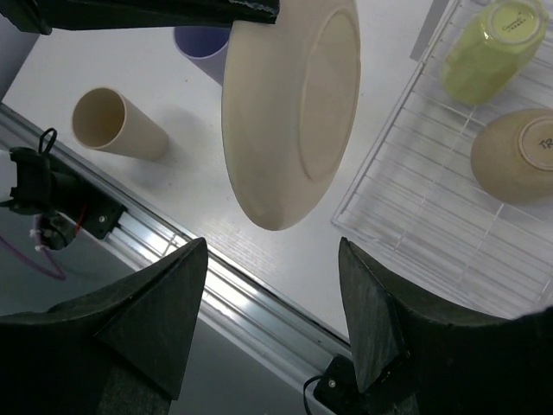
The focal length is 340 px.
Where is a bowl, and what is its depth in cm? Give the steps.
Position in the image: (518, 156)
Opposite edges: (511, 112), (511, 204)
Size in the image = 204 - 112 = 92 px
Physical size ≈ 10.8 cm
Distance = focal length · physical size / size in the image = 340 · 10.8 / 92 = 39.9 cm
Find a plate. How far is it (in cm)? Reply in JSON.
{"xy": [294, 104], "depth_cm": 13.3}
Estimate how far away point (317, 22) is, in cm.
13.9
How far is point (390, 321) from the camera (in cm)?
7.6
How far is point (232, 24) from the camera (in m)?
0.121
